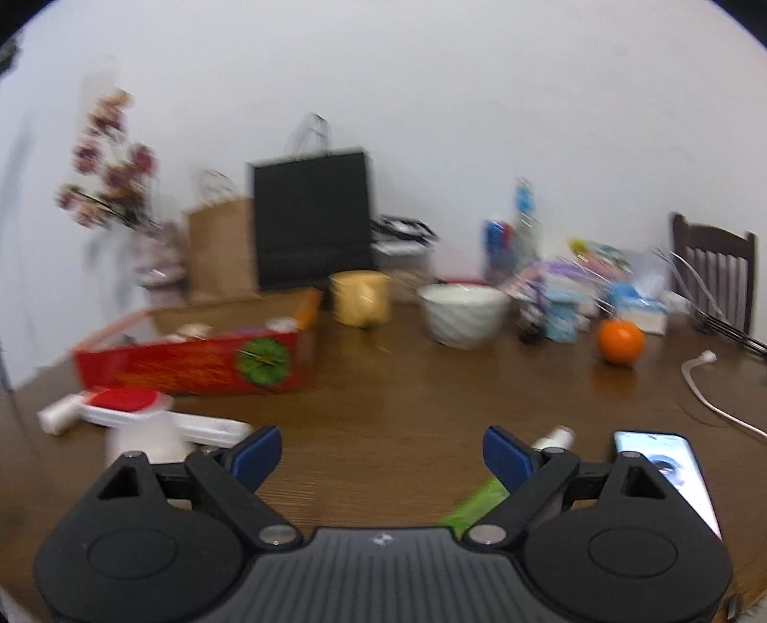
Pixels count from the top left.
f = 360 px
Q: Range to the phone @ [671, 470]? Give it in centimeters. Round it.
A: 18 cm, roughly.
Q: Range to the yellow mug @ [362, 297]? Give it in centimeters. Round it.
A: 55 cm, roughly.
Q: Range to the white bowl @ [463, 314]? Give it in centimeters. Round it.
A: 44 cm, roughly.
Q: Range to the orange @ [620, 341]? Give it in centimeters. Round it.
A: 37 cm, roughly.
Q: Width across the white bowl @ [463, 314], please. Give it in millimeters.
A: 107 mm
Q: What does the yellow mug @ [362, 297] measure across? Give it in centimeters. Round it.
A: Approximately 10 cm.
